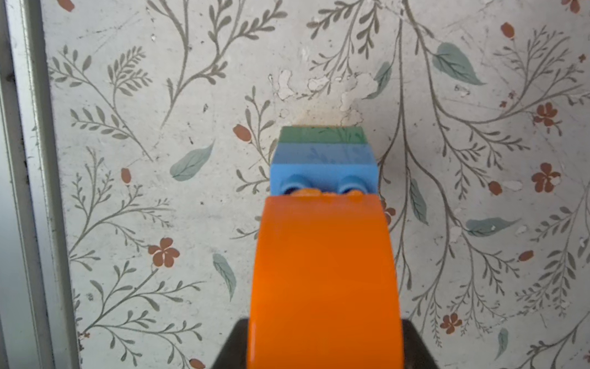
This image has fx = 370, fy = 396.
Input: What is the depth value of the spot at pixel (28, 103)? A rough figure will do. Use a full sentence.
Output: The estimated depth of the spot at pixel (28, 103) from the camera is 20 centimetres.
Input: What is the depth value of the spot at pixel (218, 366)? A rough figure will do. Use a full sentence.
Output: The estimated depth of the spot at pixel (218, 366) from the camera is 8 centimetres.
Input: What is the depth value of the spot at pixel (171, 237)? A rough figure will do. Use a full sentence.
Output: The estimated depth of the spot at pixel (171, 237) from the camera is 23 centimetres.
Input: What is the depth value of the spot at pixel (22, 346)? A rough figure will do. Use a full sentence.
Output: The estimated depth of the spot at pixel (22, 346) from the camera is 27 centimetres.
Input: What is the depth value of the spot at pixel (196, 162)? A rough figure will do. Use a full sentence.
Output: The estimated depth of the spot at pixel (196, 162) from the camera is 21 centimetres.
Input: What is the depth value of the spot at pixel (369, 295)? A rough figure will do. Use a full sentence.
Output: The estimated depth of the spot at pixel (369, 295) from the camera is 8 centimetres.
